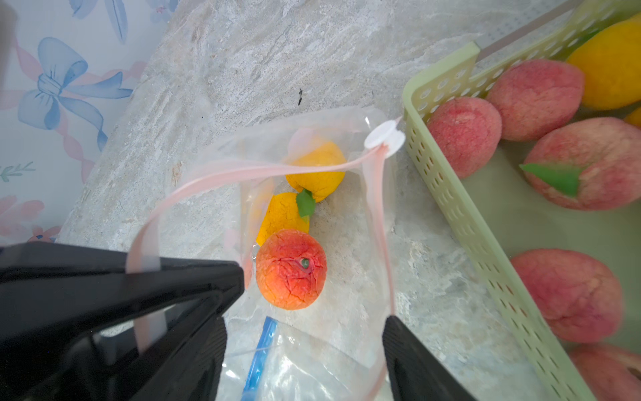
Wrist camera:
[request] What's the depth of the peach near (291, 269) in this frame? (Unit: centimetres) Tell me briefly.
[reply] In camera coordinates, the peach near (291, 269) has a depth of 17.6 centimetres.
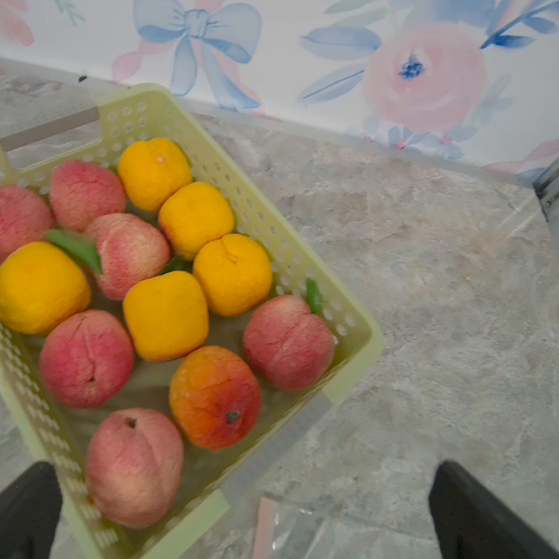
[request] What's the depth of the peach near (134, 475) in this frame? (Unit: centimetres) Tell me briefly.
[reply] In camera coordinates, the peach near (134, 475) has a depth of 23.1 centimetres.
